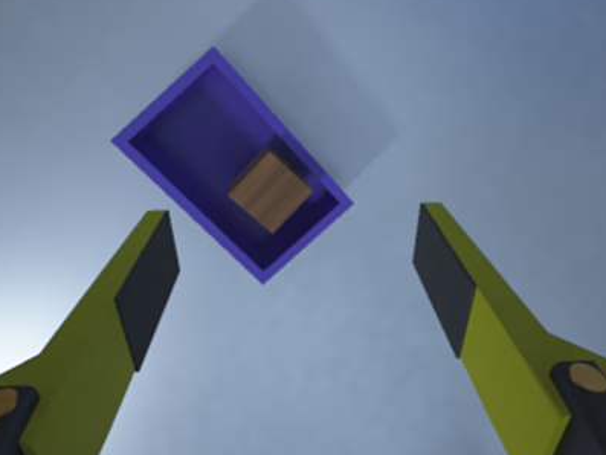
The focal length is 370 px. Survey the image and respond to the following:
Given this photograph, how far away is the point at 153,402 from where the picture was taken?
272mm

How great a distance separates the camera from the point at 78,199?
0.719 ft

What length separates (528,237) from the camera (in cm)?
26.9

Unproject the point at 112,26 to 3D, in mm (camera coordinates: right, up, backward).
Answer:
(-103, 109, -190)

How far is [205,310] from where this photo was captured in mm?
254

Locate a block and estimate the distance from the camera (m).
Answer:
(269, 190), 0.197 m

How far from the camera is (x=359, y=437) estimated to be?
12.08 inches

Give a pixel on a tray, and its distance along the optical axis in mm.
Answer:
(219, 153), 217 mm

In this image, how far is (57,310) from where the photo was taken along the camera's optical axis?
0.790 ft

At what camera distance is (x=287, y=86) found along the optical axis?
0.212 meters

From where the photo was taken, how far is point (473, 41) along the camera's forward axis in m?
0.216
